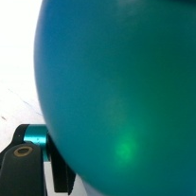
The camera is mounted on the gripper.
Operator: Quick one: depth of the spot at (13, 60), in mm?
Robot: 243
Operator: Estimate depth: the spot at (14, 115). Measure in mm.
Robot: 207
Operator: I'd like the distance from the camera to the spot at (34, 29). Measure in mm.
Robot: 269
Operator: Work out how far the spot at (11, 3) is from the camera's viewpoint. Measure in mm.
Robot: 295
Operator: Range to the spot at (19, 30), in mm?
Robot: 268
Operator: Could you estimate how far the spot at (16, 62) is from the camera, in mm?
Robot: 242
